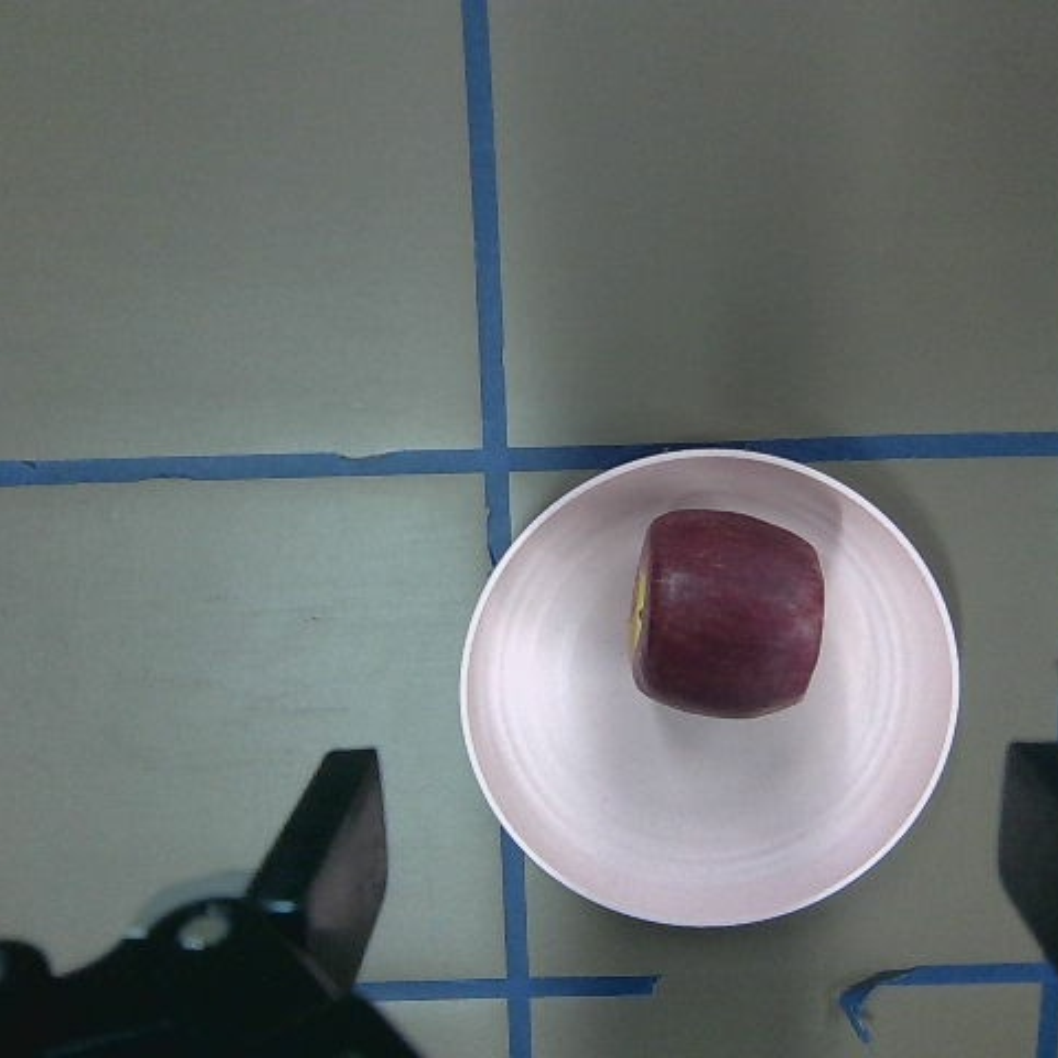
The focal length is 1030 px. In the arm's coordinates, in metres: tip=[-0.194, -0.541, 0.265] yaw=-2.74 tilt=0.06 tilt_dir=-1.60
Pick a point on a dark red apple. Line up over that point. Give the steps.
Dark red apple: pixel (726, 600)
Spot straight below the gripper: (647, 540)
Offset right in the picture ≈ 0.026 m
Offset up in the picture ≈ -0.016 m
Picture right, in the arm's axes = (cos(yaw), sin(yaw)) = (cos(-2.74), sin(-2.74)) = (-0.920, -0.391)
Picture up, in the arm's axes = (-sin(yaw), cos(yaw)) = (0.391, -0.920)
Move = offset right * picture right + offset up * picture up = 0.026 * (-0.920, -0.391) + (-0.016) * (0.391, -0.920) = (-0.030, 0.005) m
New position = tip + move = (-0.194, -0.541) + (-0.030, 0.005) = (-0.224, -0.536) m
Distance to move = sqrt((-0.030)^2 + 0.005^2) = 0.030 m
Lined up before the move (within 0.02 m)? 0.030 >= 0.02, so no
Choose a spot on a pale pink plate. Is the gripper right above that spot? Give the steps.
Pale pink plate: pixel (673, 816)
Spot straight below the gripper: (647, 540)
Offset right in the picture ≈ 0.012 m
Offset up in the picture ≈ -0.128 m
Picture right, in the arm's axes = (cos(yaw), sin(yaw)) = (cos(-2.74), sin(-2.74)) = (-0.920, -0.391)
Picture up, in the arm's axes = (-sin(yaw), cos(yaw)) = (0.391, -0.920)
Move = offset right * picture right + offset up * picture up = 0.012 * (-0.920, -0.391) + (-0.128) * (0.391, -0.920) = (-0.061, 0.113) m
New position = tip + move = (-0.194, -0.541) + (-0.061, 0.113) = (-0.255, -0.428) m
Distance to move = sqrt((-0.061)^2 + 0.113^2) = 0.128 m
Lined up (within 0.02 m)? 0.128 >= 0.02, so no
